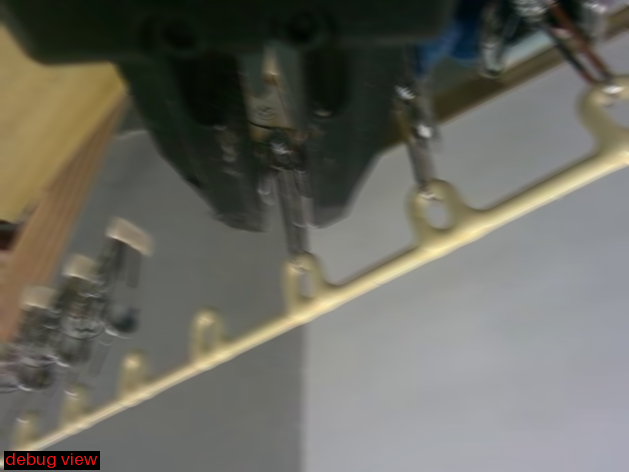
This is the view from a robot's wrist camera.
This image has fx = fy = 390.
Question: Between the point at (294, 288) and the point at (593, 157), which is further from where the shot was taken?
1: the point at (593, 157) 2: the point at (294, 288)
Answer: 2

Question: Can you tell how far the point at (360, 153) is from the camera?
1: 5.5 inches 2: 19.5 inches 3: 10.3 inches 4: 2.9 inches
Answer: 4

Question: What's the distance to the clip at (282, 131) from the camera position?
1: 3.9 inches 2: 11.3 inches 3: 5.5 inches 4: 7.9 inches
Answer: 1

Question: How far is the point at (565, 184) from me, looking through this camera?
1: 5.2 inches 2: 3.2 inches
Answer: 2

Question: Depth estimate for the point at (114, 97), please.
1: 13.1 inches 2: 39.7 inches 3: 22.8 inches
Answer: 1

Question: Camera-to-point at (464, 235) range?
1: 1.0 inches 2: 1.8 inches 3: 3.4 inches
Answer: 3

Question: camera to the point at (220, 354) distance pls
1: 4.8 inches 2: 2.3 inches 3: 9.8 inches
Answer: 1

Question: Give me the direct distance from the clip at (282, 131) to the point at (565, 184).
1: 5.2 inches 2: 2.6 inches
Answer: 2

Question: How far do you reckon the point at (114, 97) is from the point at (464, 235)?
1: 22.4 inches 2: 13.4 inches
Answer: 2

